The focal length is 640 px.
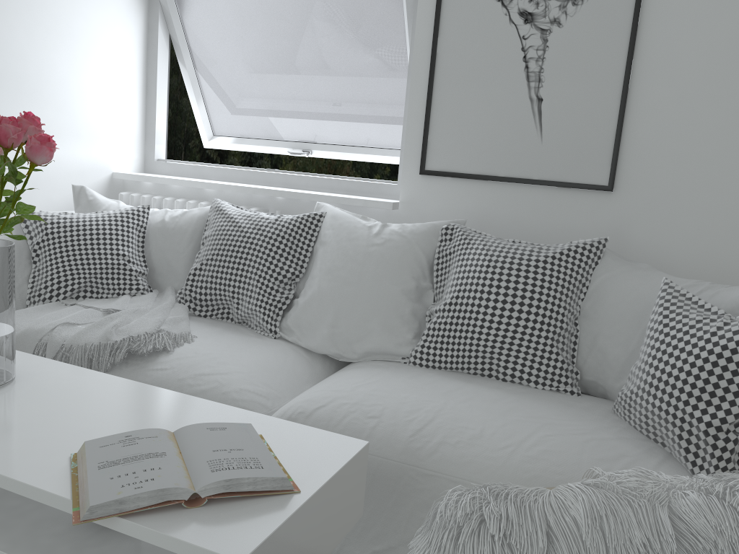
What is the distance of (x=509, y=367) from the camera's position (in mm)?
1861

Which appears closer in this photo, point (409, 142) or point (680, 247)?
point (680, 247)

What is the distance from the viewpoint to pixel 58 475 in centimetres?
104

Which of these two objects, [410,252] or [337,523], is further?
[410,252]

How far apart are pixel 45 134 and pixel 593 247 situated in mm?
1496

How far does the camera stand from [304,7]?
2837 mm

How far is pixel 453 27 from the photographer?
2403 millimetres

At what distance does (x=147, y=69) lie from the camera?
3.14 m

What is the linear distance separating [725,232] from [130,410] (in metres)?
1.93

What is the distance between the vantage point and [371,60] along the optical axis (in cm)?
287

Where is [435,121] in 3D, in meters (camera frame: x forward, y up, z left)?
(2.47, 0.60, -0.26)

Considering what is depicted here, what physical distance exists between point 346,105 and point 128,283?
1346 millimetres

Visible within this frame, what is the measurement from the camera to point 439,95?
2455 millimetres

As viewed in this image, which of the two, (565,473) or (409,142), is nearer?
(565,473)

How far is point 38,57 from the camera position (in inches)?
102

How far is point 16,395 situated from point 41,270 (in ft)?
3.47

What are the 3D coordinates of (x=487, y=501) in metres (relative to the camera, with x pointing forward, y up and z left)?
(0.78, -0.27, -0.14)

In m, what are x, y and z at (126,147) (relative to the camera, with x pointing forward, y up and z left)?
(3.09, 0.63, 1.17)

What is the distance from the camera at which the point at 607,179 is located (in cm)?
226

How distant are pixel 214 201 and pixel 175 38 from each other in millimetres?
1132

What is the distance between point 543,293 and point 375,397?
588mm

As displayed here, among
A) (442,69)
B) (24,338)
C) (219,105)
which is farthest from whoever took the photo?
(219,105)

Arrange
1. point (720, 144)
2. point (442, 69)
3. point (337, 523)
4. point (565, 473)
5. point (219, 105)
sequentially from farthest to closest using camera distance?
point (219, 105) → point (442, 69) → point (720, 144) → point (565, 473) → point (337, 523)
